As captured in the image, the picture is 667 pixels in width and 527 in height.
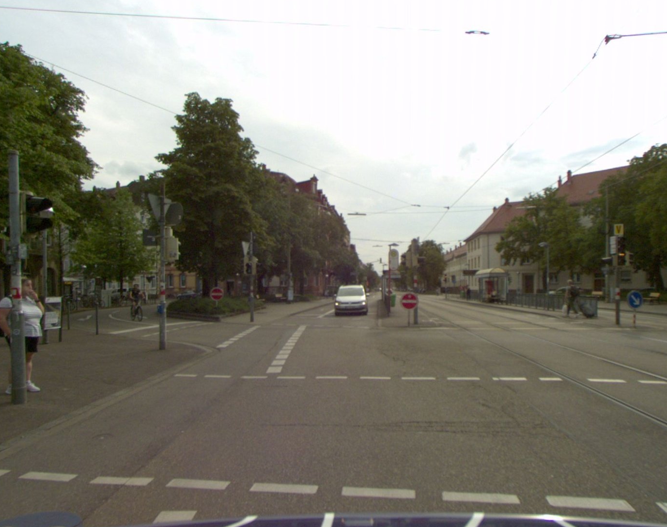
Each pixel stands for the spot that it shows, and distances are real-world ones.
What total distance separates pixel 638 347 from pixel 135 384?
1197 cm

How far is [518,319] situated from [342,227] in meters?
31.4

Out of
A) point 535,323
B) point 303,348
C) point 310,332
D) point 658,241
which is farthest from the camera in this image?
point 658,241

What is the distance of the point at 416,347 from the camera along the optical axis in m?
11.8

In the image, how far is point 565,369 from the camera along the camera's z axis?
846 centimetres

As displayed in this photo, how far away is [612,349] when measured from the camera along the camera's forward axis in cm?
1102

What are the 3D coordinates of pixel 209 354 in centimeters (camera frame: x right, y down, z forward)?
(-314, 232, 1096)

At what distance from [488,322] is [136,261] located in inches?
1363

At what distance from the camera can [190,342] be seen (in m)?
13.5

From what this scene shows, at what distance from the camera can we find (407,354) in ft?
34.9

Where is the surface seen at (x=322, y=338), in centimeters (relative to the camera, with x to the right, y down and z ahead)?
(-34, 240, 1373)

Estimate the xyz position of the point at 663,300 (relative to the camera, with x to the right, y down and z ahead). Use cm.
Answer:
(2476, 284, 3319)

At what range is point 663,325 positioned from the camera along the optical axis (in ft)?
60.8

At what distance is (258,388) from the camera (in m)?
7.37

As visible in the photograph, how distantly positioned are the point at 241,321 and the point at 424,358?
1316cm

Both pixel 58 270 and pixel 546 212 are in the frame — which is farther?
pixel 546 212

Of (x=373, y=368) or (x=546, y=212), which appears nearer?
(x=373, y=368)

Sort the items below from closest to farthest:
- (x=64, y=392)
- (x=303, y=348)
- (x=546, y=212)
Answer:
1. (x=64, y=392)
2. (x=303, y=348)
3. (x=546, y=212)

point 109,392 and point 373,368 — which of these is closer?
point 109,392

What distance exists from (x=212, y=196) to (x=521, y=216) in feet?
170

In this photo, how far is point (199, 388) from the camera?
7.42 meters

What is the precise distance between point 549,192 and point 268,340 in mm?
59048

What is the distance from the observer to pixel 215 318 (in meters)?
21.4
